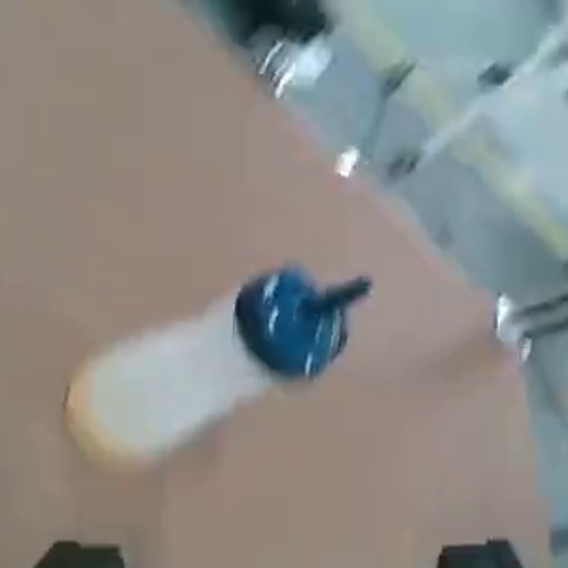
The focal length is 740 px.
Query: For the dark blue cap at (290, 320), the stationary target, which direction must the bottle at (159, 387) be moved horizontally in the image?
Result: right
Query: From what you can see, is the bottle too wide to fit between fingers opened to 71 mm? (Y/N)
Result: N
